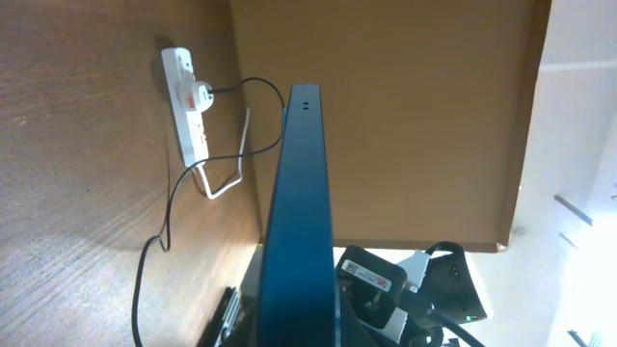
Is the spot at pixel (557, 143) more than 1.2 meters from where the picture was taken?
Yes.
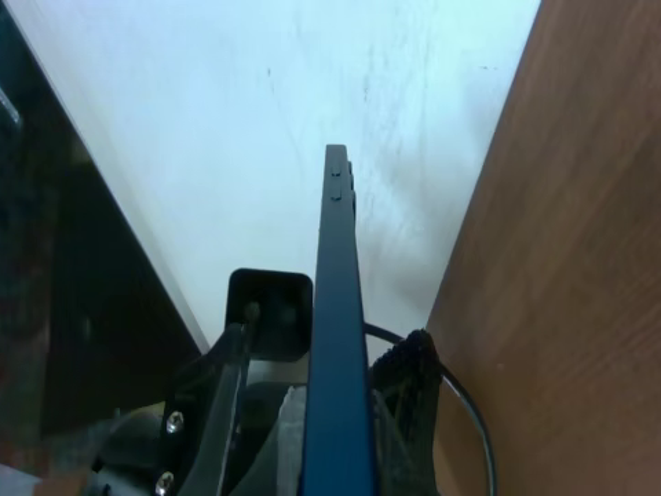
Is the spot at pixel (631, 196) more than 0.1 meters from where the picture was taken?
Yes.
